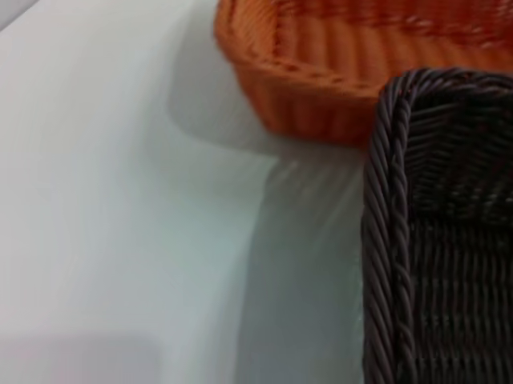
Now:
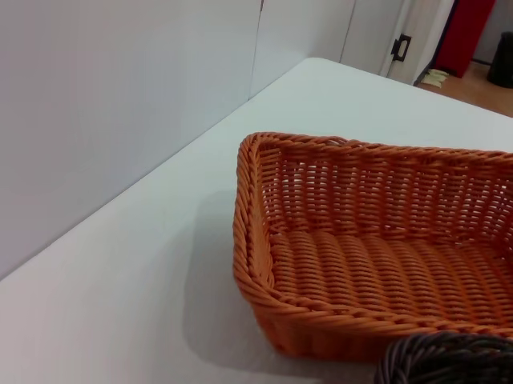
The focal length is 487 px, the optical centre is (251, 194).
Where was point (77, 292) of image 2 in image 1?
[31, 90]
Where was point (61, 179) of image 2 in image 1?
out of view
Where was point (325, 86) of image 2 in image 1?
out of view
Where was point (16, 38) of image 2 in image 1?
out of view
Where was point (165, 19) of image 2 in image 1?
out of view
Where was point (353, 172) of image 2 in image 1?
out of view
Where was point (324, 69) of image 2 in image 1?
out of view
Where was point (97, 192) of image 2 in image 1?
out of view
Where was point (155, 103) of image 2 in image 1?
out of view
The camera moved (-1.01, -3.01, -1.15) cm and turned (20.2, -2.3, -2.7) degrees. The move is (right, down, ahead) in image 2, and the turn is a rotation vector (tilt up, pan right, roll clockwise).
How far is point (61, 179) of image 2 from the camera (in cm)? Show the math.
In image 1: out of view, so can't triangulate
Estimated depth ~ 40.3 cm
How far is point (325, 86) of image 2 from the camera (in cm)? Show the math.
In image 1: out of view, so can't triangulate
Estimated depth ~ 77.0 cm
